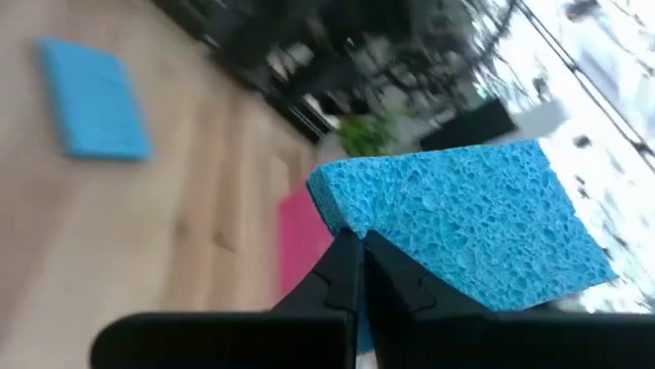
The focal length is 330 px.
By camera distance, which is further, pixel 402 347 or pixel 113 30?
pixel 113 30

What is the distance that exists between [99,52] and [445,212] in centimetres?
34.9

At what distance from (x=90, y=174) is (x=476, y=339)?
0.317 meters

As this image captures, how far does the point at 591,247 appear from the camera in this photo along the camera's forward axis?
0.124m

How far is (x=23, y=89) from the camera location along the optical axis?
256 mm

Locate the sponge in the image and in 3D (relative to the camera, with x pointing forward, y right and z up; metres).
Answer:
(466, 221), at (0.117, 0.048, -0.012)

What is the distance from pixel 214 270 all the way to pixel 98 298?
0.351ft

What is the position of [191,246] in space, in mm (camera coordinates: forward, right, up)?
(322, -133, -58)

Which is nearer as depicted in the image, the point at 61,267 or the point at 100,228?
the point at 61,267

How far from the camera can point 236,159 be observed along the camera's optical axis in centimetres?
43.4

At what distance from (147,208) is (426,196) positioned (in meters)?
0.270

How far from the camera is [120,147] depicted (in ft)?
0.942

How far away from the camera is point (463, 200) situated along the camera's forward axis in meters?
0.120

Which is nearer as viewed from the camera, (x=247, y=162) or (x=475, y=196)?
(x=475, y=196)

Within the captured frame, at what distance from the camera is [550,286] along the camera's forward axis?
0.113m

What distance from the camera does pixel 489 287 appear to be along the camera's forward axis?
108 mm

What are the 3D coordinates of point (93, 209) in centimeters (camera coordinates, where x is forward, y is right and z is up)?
(26.2, -18.6, -1.8)

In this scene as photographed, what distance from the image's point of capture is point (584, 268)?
11.9 centimetres
